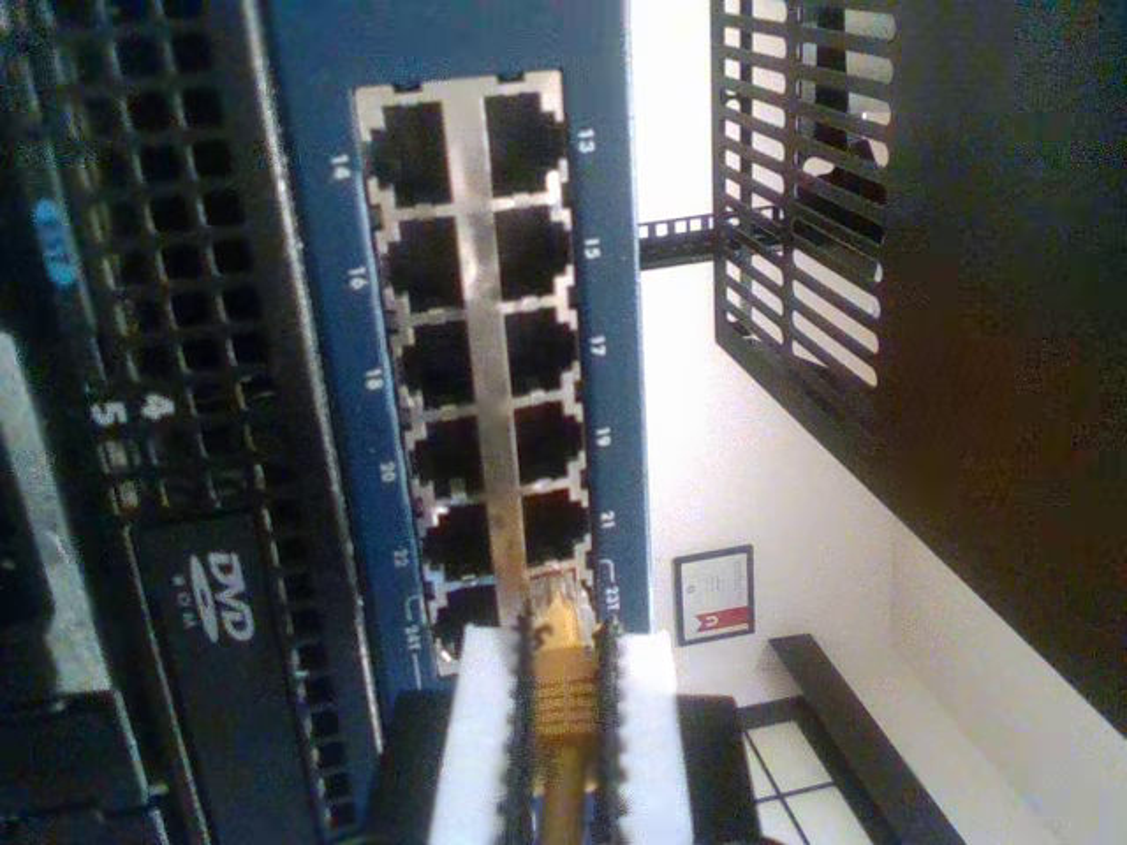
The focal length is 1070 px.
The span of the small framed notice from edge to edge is 0.31 m.
